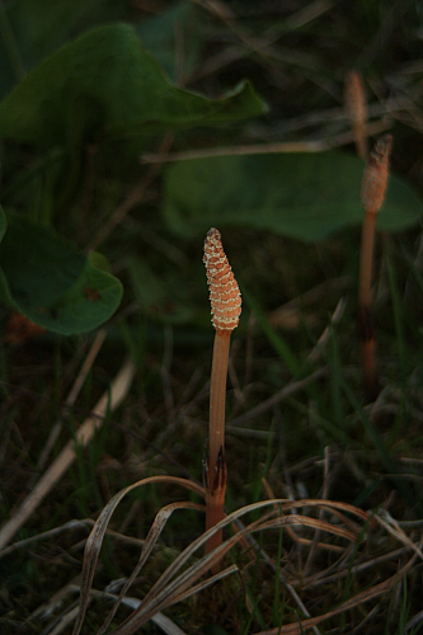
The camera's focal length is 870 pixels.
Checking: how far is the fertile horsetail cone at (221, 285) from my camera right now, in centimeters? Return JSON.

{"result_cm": 23.9}

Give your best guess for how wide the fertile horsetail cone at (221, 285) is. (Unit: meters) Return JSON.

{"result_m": 0.008}

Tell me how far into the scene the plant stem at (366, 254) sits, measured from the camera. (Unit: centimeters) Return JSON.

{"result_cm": 33.2}

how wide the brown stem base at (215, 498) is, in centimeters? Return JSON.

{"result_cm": 0.6}

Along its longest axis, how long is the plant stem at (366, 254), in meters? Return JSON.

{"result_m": 0.093}

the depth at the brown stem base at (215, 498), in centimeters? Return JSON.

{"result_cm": 27.3}

